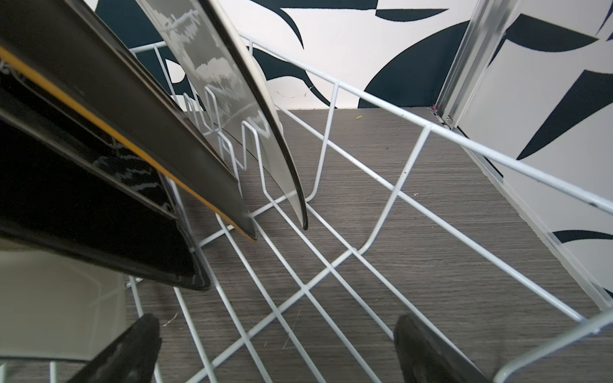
How far into the scene is the point at <325, 95>, counting from the camera?
43.8 centimetres
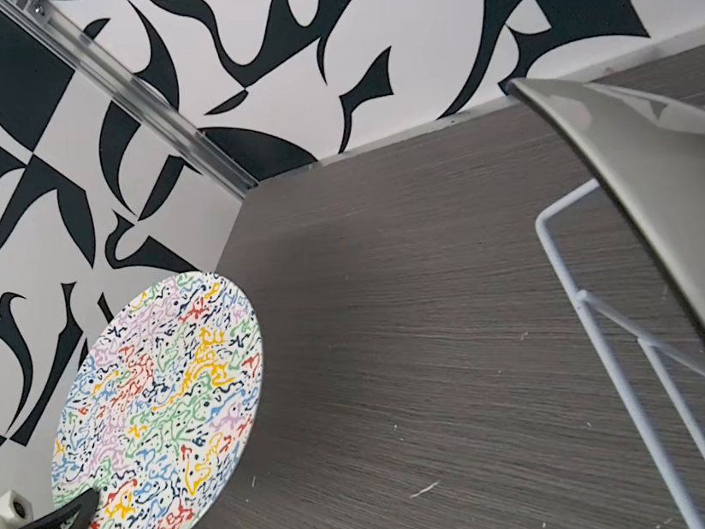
How far into the scene is the point at <242, 215>, counting from the camera?
83.7 centimetres
